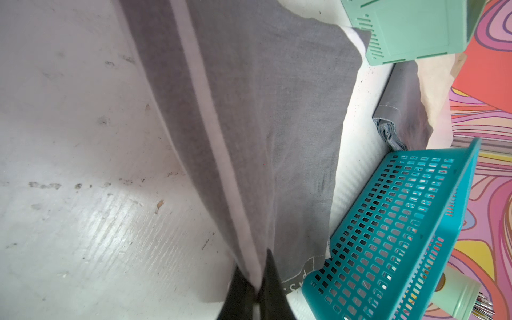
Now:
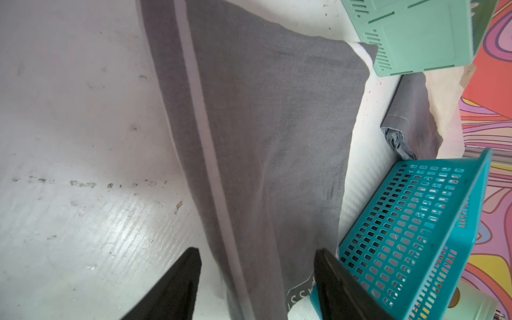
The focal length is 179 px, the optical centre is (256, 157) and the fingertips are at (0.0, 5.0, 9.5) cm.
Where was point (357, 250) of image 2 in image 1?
[348, 241]
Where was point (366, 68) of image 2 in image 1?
[358, 56]
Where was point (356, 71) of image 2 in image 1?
[349, 59]
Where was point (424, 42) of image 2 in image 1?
[417, 28]
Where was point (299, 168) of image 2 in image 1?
[290, 162]
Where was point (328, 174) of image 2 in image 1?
[319, 166]
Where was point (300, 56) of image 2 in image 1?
[293, 40]
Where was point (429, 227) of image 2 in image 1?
[419, 218]
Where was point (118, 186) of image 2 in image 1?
[88, 187]
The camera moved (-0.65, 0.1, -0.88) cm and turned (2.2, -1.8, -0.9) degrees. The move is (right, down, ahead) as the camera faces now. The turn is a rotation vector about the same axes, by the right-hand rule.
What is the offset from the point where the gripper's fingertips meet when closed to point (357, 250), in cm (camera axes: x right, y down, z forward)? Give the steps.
Match in image 1: (348, 241)
Lens distortion: small
Corrected for the turn = (348, 241) rotated by (-2.2, 1.8, 0.9) degrees = (356, 253)
Disparity in y = 253 - 250 = 3 px, too small to triangulate
Depth by eye ≈ 26.2 cm
Right of the camera ≈ 14.8 cm
Down from the camera ≈ 12.7 cm
From the fingertips = (right, down, depth) - fingertips = (14.8, 12.7, 26.2) - (0.0, 5.0, 9.5) = (14.8, 7.7, 16.7) cm
Between the fingers? no
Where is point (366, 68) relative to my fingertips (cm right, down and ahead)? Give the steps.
Match in image 1: (358, 56)
Lens distortion: small
Corrected for the turn = (358, 56) rotated by (-2.2, 1.8, 0.9) degrees = (365, 65)
Disparity in y = 65 - 68 = -3 px, too small to triangulate
Depth by eye ≈ 20.1 cm
Right of the camera ≈ 12.4 cm
Down from the camera ≈ -9.4 cm
From the fingertips = (right, down, depth) - fingertips = (12.4, -9.4, 20.1) - (0.0, 5.0, 9.5) = (12.4, -14.4, 10.6) cm
Between the fingers? no
